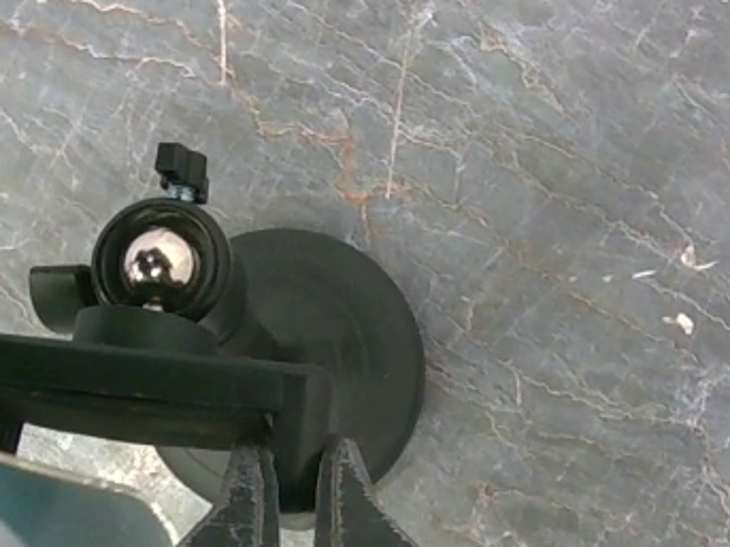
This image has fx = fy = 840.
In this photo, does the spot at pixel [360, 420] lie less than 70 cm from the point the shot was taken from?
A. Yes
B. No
A
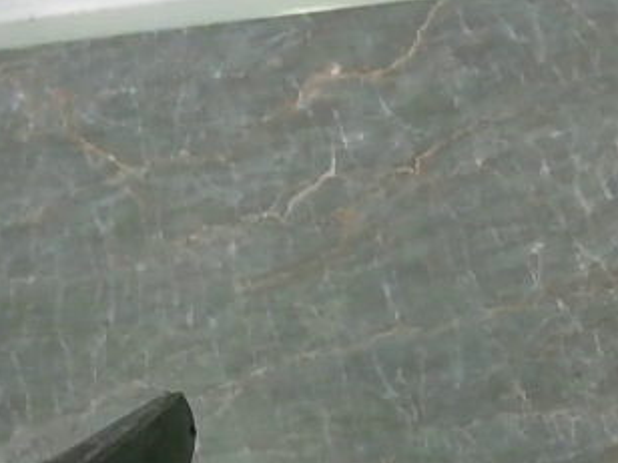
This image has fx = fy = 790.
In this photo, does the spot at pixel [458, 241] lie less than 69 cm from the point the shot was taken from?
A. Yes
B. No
A
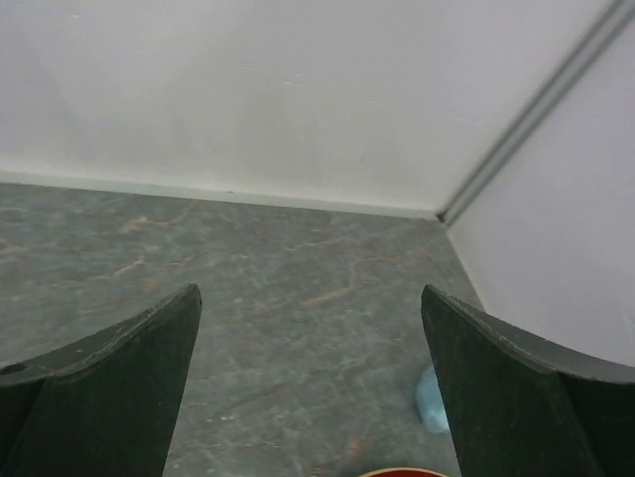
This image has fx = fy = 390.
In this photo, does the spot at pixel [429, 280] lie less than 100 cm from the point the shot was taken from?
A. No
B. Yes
B
